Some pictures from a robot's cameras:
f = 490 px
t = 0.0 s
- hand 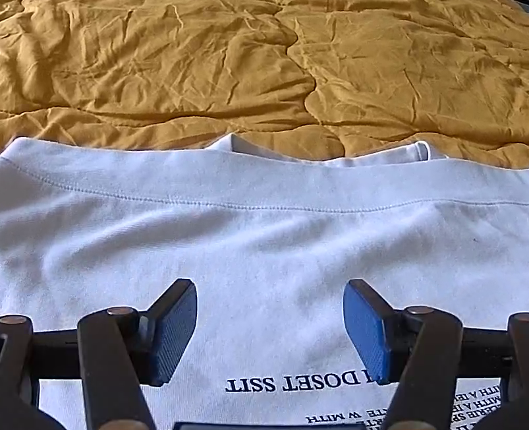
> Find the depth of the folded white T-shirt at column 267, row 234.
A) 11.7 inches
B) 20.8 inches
A)
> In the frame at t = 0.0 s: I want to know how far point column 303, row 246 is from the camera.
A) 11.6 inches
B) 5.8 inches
A)
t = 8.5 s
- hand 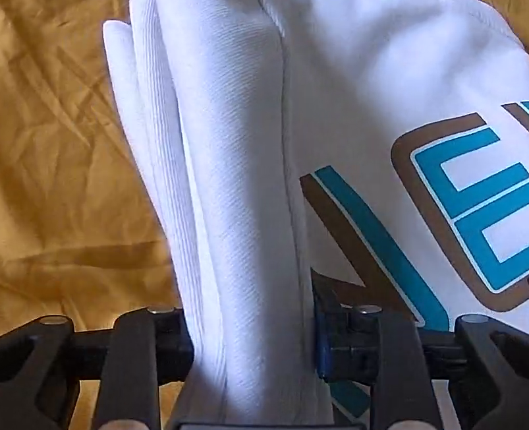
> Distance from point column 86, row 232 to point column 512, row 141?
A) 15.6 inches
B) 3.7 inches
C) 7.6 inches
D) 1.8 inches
C)
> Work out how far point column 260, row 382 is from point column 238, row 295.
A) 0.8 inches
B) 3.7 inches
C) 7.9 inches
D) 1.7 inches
A)
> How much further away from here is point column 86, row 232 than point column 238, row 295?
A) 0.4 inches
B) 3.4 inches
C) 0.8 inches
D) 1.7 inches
B)
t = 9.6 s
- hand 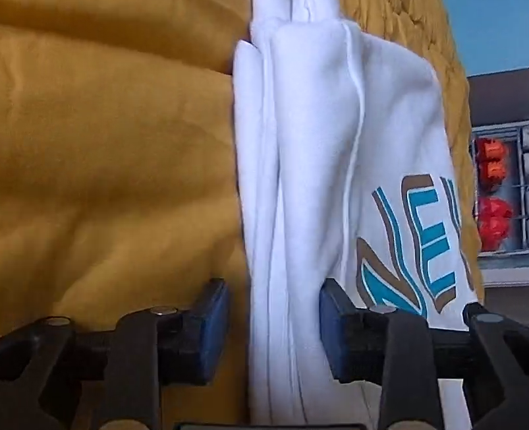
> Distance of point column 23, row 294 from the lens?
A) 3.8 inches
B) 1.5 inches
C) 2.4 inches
A)
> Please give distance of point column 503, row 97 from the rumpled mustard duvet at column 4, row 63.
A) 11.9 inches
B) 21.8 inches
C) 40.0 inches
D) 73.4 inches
D)
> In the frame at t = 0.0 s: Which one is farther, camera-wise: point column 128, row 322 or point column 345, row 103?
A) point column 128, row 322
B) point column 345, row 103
B)
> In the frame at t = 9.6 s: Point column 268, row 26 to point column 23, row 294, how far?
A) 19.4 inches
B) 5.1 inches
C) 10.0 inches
B)
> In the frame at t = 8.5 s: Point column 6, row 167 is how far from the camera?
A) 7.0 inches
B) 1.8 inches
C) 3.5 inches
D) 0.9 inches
A)
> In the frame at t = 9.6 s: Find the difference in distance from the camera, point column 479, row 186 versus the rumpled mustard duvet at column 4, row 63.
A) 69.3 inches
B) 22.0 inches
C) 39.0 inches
A)
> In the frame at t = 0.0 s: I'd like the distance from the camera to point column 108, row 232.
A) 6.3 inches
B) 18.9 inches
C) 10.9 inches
C)
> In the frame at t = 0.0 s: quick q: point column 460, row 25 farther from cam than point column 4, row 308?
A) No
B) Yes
B)
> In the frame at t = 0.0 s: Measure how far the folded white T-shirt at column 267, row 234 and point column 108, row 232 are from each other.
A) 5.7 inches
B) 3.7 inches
B)
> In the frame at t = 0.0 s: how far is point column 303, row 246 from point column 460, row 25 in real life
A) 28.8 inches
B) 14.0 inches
A)
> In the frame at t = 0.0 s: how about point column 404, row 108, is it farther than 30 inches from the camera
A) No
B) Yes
A)
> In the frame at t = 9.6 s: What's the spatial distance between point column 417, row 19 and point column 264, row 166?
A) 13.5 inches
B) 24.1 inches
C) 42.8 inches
A)
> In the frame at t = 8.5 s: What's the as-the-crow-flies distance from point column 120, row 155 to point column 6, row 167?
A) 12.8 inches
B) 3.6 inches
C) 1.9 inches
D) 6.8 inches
C)
